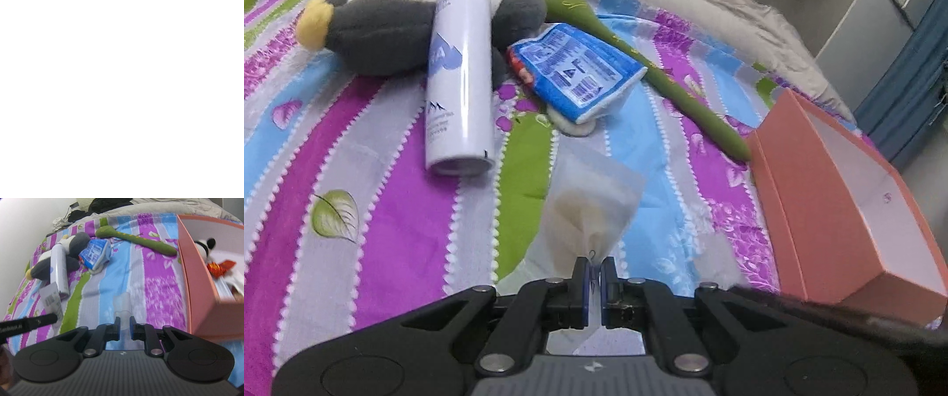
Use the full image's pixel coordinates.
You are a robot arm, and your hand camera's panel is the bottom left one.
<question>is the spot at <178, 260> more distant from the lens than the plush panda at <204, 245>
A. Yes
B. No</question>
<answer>A</answer>
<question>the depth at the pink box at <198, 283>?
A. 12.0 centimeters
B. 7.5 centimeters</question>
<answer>A</answer>
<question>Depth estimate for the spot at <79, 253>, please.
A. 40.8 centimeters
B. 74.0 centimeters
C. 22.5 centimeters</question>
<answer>A</answer>
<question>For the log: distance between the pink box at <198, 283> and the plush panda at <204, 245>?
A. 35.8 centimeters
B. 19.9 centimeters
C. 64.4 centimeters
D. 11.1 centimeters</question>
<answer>B</answer>
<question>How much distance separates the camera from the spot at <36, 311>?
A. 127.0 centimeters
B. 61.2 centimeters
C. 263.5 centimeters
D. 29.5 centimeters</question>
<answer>D</answer>
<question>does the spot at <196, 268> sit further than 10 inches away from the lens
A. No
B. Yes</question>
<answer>A</answer>
